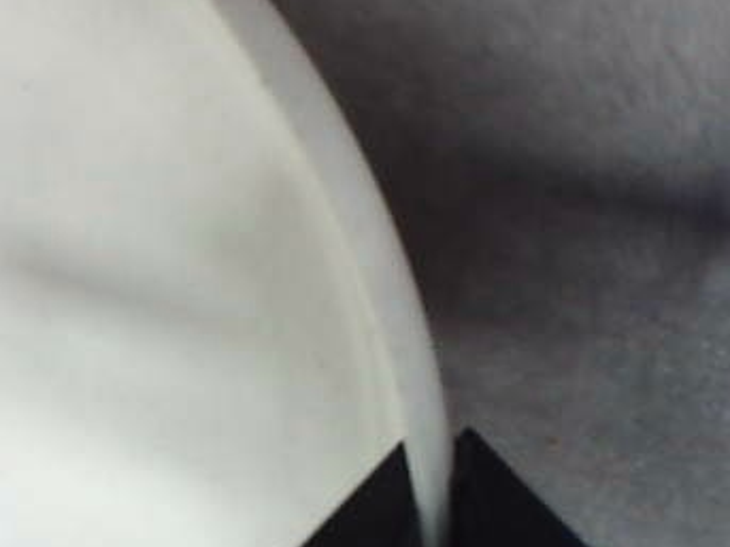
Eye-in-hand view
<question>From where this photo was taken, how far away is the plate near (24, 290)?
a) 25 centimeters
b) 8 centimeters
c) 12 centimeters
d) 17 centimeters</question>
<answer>d</answer>
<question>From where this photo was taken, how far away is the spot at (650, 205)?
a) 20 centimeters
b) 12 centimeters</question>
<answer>a</answer>
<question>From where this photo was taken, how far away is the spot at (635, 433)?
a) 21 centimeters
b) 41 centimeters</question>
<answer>a</answer>
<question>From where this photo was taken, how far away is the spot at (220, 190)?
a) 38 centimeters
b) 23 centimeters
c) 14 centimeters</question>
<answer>c</answer>
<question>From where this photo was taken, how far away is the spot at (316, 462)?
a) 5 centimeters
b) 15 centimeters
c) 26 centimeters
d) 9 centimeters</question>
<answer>b</answer>
